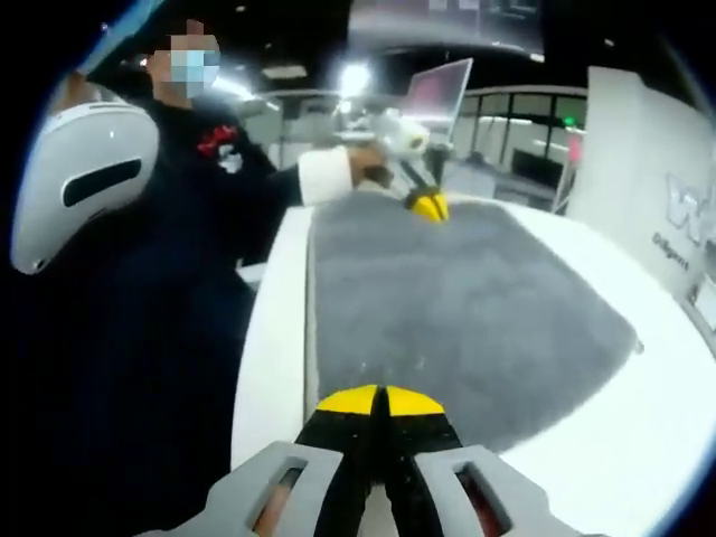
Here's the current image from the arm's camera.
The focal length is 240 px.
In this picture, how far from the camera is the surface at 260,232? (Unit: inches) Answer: 15.1
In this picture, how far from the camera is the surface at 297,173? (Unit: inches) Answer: 14.2
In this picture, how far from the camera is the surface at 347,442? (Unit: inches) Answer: 2.5
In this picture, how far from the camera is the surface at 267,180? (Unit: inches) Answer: 14.4
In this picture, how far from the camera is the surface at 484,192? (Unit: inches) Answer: 74.1
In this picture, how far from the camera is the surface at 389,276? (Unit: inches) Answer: 8.1
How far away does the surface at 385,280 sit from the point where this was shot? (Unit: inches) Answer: 7.9
